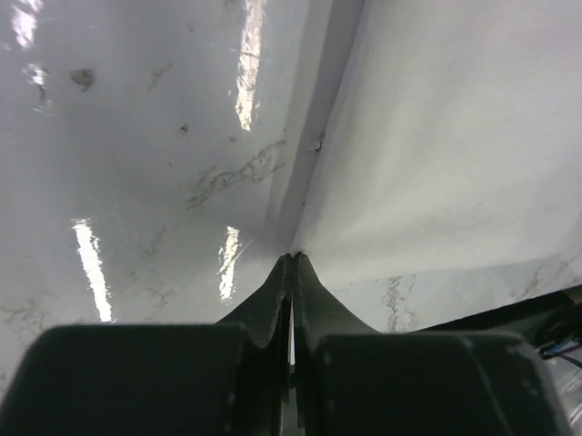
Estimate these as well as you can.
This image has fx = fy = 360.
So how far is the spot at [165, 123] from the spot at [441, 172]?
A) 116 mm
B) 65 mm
A) 116 mm
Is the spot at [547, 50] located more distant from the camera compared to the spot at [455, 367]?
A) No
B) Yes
B) Yes
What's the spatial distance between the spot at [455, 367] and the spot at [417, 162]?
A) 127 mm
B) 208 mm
A) 127 mm
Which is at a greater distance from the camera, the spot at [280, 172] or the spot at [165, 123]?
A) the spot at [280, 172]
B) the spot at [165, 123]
A) the spot at [280, 172]
